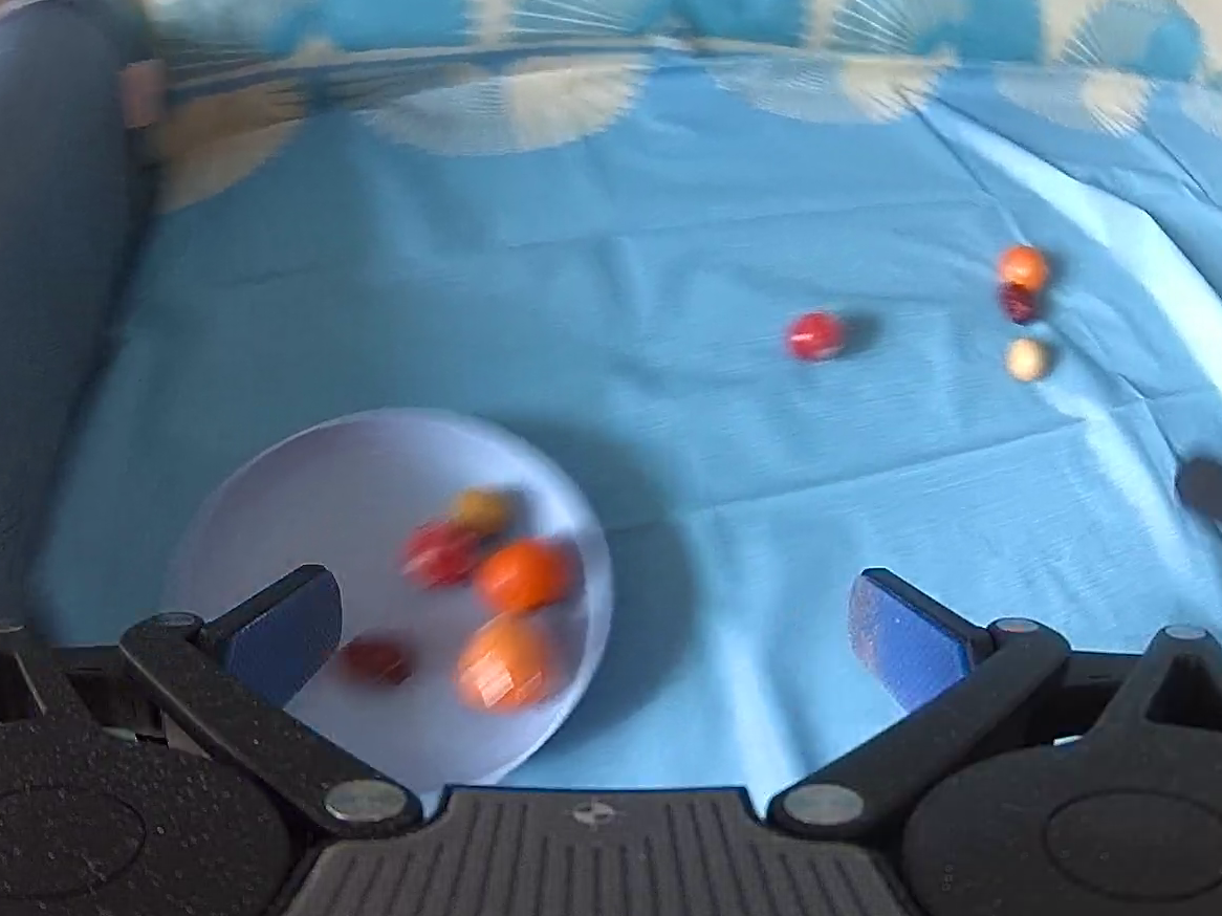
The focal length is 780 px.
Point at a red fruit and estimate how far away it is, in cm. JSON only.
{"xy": [443, 553], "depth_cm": 33.4}
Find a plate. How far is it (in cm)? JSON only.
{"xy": [339, 497], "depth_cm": 36.7}
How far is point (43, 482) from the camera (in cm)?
35.0
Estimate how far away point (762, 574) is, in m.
0.360
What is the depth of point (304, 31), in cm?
55.8
